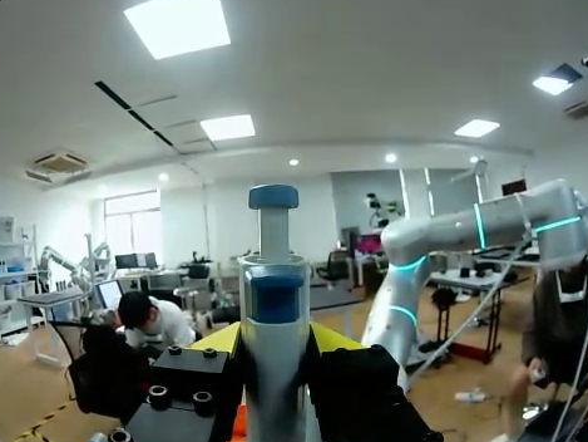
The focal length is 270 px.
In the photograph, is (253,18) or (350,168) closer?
(253,18)

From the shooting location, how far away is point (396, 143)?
12.922 feet

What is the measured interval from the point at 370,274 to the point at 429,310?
156.2 centimetres

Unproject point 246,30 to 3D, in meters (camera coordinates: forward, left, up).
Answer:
(1.477, 0.300, 1.316)

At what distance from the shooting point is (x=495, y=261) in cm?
254.5

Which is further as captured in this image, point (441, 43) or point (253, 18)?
point (441, 43)

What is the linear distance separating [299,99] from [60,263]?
2.963 metres

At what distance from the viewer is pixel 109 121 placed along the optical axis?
220.4cm

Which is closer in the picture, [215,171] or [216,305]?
[216,305]

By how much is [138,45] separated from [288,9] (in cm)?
105.8

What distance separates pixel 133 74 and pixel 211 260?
3.954 metres

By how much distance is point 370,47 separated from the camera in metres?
1.739

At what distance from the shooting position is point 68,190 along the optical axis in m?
3.698

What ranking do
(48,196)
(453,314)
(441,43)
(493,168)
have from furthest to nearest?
(493,168)
(48,196)
(453,314)
(441,43)

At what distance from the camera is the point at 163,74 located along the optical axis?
1.758 meters

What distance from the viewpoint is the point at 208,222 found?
520.5 cm

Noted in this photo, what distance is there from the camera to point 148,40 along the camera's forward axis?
1263 mm

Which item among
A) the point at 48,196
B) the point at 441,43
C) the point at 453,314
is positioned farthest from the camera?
the point at 48,196

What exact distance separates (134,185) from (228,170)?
1925 mm

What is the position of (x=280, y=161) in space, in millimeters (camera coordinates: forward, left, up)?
(4445, 226, 1010)

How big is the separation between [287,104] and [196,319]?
2.653m

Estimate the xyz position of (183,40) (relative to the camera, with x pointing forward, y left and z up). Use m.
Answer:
(1.375, 0.712, 1.219)

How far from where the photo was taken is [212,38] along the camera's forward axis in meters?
1.424
